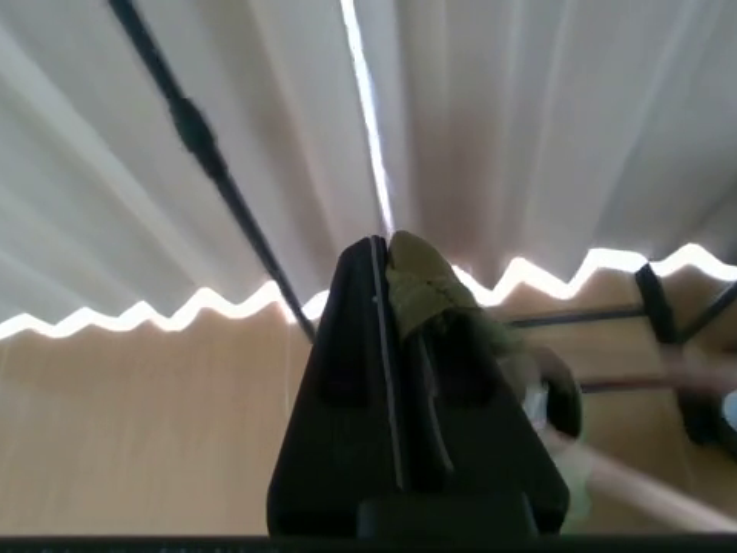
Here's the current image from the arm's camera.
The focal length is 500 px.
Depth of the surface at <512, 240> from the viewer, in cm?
107.8 centimetres.
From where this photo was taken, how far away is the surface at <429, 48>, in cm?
67.5 centimetres.
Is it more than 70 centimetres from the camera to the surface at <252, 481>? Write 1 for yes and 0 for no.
1
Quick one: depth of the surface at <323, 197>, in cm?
96.0 centimetres.
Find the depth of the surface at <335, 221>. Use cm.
102.5 centimetres.
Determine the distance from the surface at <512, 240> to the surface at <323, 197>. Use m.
0.415 metres.
